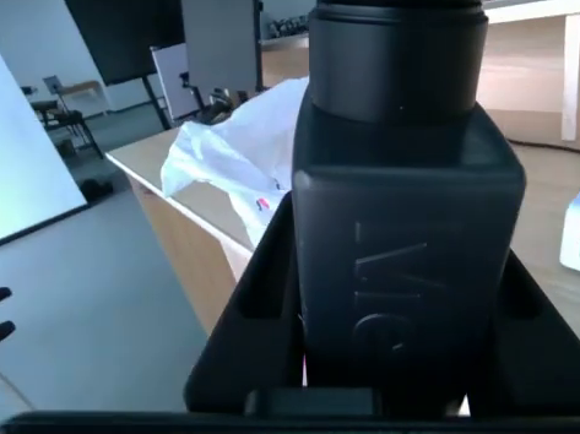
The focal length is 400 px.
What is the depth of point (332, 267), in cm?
6.7
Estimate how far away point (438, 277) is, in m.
0.068
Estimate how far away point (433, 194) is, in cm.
6.0
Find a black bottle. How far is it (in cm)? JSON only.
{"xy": [410, 177], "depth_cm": 5.9}
